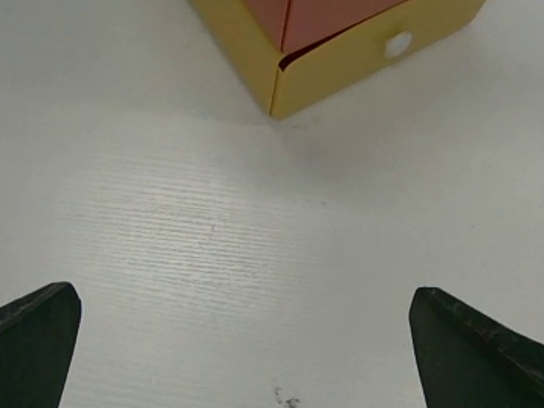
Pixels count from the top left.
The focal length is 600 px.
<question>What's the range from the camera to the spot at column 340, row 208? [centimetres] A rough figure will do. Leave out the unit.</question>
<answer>40</answer>
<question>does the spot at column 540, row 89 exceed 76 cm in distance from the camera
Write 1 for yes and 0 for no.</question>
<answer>0</answer>
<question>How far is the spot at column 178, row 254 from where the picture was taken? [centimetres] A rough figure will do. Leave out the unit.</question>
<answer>38</answer>
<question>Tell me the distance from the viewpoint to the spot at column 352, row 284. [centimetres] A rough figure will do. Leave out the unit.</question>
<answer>38</answer>
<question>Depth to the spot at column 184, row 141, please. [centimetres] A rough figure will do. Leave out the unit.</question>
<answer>41</answer>
